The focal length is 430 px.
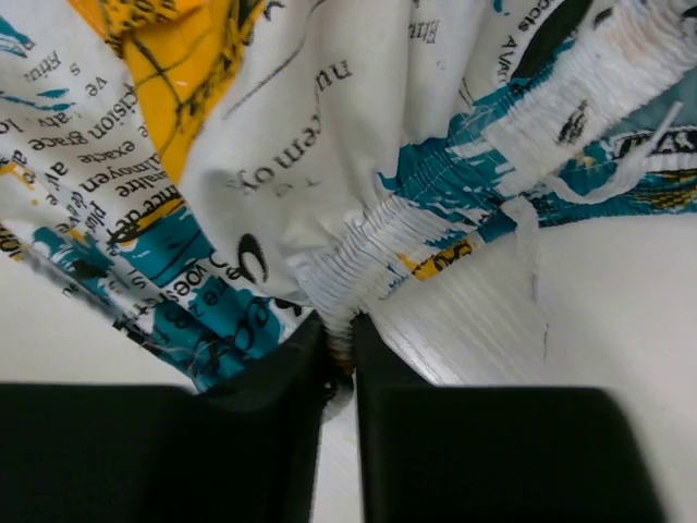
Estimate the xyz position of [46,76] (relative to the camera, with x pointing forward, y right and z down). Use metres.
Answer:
(0.143, -0.105, -0.061)

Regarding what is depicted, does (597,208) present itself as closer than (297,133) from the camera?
No

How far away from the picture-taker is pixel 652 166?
0.13 m

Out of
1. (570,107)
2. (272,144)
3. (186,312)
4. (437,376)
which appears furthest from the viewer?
(437,376)

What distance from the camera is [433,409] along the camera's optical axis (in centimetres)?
3.3

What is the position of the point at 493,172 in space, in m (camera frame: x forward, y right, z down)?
(0.130, 0.041, -0.026)

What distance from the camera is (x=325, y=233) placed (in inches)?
4.91

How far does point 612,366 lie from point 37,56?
0.787ft

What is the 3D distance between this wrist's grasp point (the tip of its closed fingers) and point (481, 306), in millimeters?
58

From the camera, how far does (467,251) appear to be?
153 millimetres

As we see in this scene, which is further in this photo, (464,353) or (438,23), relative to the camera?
(464,353)

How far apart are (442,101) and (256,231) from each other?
6.6 centimetres

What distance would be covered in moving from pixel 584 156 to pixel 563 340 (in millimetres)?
74

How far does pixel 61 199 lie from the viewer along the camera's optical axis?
0.14 m

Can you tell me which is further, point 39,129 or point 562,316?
point 562,316

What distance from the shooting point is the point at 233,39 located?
9.2cm

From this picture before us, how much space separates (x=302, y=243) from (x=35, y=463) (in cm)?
9.5

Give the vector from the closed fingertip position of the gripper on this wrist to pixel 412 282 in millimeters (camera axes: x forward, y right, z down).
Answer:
(18, 27, -10)

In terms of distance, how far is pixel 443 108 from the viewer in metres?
0.13

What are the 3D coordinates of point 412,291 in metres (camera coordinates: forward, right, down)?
(0.169, 0.021, 0.013)

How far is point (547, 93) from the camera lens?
0.12m

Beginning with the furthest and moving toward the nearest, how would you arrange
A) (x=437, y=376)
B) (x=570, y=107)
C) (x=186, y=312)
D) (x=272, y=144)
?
(x=437, y=376), (x=186, y=312), (x=570, y=107), (x=272, y=144)

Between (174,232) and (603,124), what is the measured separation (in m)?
0.14

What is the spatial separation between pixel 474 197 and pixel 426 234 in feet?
0.06

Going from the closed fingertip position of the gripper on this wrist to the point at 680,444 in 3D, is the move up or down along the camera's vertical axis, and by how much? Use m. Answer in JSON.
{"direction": "down", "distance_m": 0.059}

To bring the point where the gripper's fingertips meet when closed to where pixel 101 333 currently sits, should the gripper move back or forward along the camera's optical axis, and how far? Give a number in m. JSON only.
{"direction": "forward", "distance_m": 0.047}

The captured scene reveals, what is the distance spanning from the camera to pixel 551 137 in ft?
0.42
